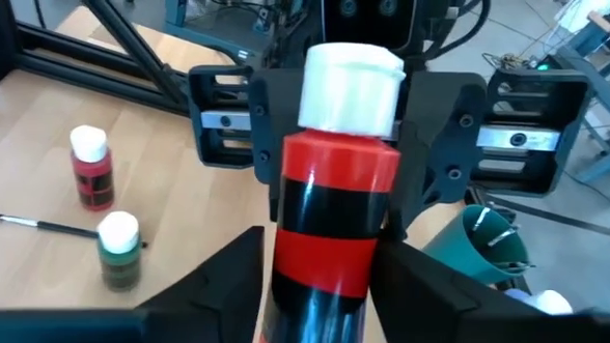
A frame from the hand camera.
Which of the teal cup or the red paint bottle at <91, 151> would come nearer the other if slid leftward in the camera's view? The teal cup.
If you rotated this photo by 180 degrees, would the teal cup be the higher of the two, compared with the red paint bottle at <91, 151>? Yes.
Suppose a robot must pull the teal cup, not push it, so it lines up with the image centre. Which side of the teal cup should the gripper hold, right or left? Left.
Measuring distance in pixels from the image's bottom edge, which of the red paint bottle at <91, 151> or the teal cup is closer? The teal cup.
